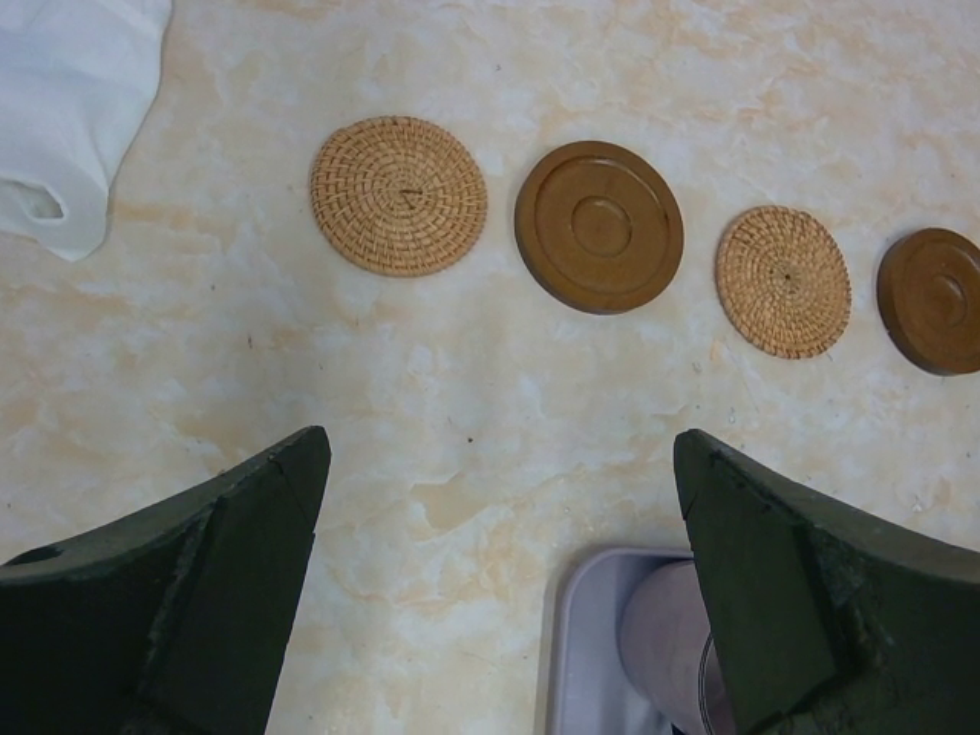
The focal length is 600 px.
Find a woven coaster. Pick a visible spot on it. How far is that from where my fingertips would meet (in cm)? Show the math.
Where the fingertips would meet: at (501, 445), depth: about 14.9 cm
Woven coaster: at (395, 187), depth: about 33.9 cm
Forward = object depth - fingertip depth = 33.9 - 14.9 = 19.0 cm
Right of the fingertips: about -5.9 cm
Down from the fingertips: about -12.2 cm
Total distance = sqrt(forward^2 + right^2 + down^2) = sqrt(19.0^2 + (-5.9)^2 + (-12.2)^2) = 23.3 cm
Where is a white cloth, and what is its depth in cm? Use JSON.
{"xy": [80, 60], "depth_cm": 29.7}
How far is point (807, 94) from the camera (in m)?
0.44
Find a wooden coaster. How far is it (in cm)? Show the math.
Position in the image: (597, 215)
Edge pixels: (526, 180), (672, 277)
Apparent size = sqrt((672 - 526)^2 + (277 - 180)^2) = 175 px
Real size: about 10.7 cm
Depth = focal length * real size / apparent size = 600 * 10.7 / 175 = 36.7 cm
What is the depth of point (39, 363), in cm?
28.4
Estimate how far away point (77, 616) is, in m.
0.06
